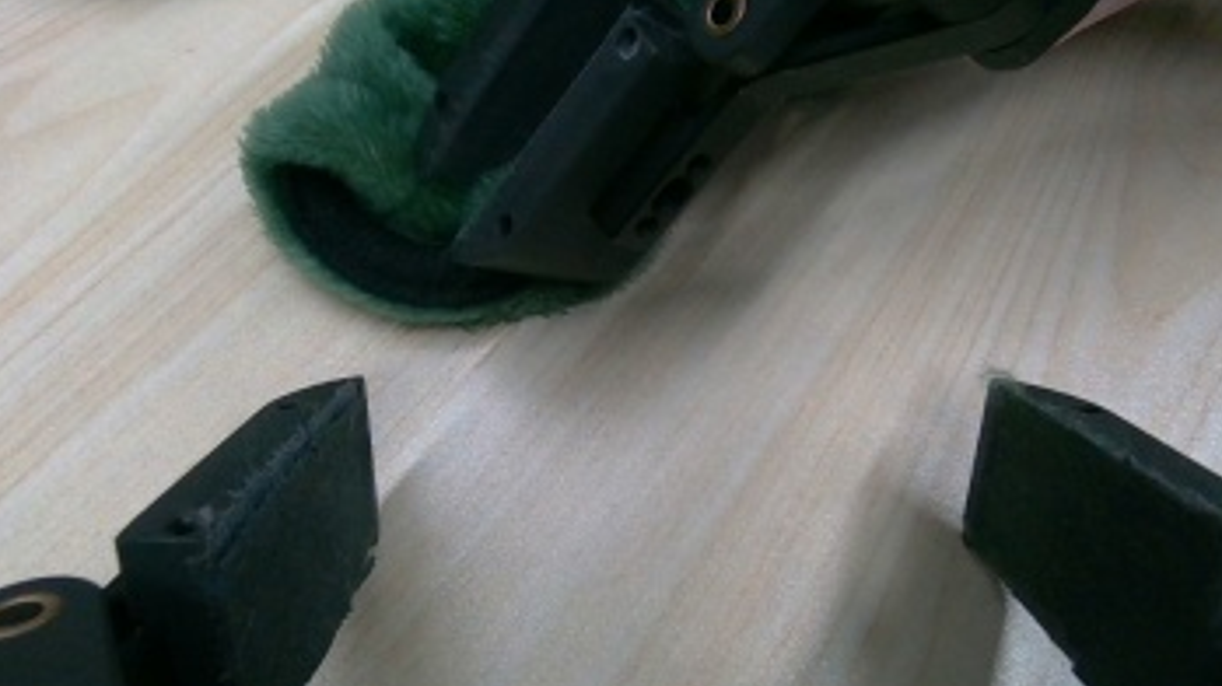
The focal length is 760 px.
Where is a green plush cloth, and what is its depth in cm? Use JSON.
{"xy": [365, 222], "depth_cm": 11.3}
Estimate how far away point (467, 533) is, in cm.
10.2
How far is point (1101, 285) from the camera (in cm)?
12.1
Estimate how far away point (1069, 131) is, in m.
0.14
